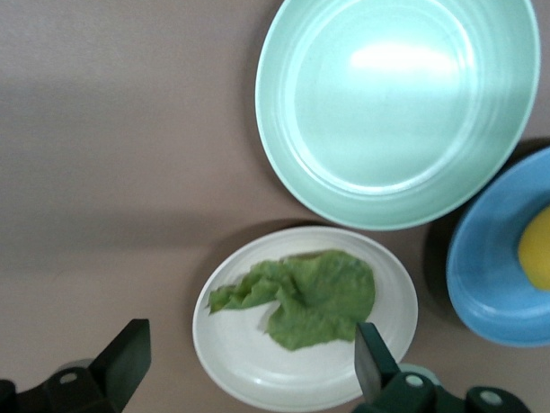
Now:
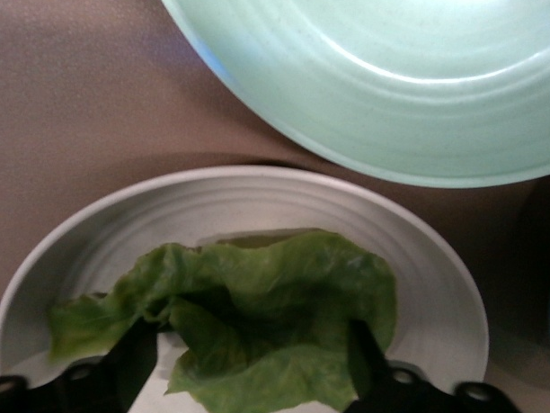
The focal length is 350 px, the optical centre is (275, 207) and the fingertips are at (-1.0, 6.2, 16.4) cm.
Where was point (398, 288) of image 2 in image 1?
[374, 275]
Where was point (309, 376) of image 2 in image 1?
[334, 324]
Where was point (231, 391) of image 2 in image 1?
[294, 333]
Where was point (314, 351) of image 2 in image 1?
[336, 310]
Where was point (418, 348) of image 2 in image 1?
[386, 306]
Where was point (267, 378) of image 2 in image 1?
[313, 325]
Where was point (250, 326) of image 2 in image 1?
[306, 298]
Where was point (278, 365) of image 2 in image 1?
[318, 318]
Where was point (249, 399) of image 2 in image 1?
[304, 337]
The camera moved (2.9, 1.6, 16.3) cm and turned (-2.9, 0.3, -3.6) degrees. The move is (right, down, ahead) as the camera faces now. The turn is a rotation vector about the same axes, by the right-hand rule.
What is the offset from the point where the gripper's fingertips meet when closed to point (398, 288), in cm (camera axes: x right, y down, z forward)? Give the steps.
Match in image 1: (374, 275)
Lens distortion: small
With the camera's turn undone = (374, 275) rotated by (2.9, -0.3, 3.6) degrees = (367, 263)
Disparity in x = 367 − 398 = -31 px
Pixels from centre = 367 − 275 = 92 px
Depth = (focal length × move right − pixels from centre × move ahead) ÷ disparity = (350 × 2.9 − 92 × 16.3) ÷ (-31) = (1015 − 1499.6) ÷ (-31) = -484.6 ÷ (-31) = 15.6 cm
Right of the camera = (x − centre x) × depth ÷ focal length = (398 − 275) × 15.6 ÷ 350 = 5.5 cm
Down from the camera = (y − centre y) × depth ÷ focal length = (288 − 207) × 15.6 ÷ 350 = 3.6 cm
Offset = (right, down, depth) − fingertips = (5.5, 3.6, 15.6) − (-1.0, 6.2, 16.4) = (6.5, -2.6, -0.8) cm
Is that point where the fingertips would close? no
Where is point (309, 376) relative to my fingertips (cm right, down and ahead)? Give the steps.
Match in image 1: (334, 324)
Lens distortion: small
With the camera's turn undone = (334, 324) rotated by (2.9, -0.3, 3.6) degrees = (324, 308)
Disparity in y = 308 − 376 = -68 px
Pixels from centre = 308 − 207 = 101 px
Depth = (focal length × move down − pixels from centre × move ahead) ÷ disparity = (350 × 1.6 − 101 × 16.3) ÷ (-68) = (560 − 1646.3) ÷ (-68) = -1086.3 ÷ (-68) = 16.0 cm
Right of the camera = (x − centre x) × depth ÷ focal length = (309 − 275) × 16.0 ÷ 350 = 1.6 cm
Down from the camera = (y − centre y) × depth ÷ focal length = (376 − 207) × 16.0 ÷ 350 = 7.7 cm
Offset = (right, down, depth) − fingertips = (1.6, 7.7, 16.0) − (-1.0, 6.2, 16.4) = (2.6, 1.5, -0.4) cm
Is that point where the fingertips would close? maybe
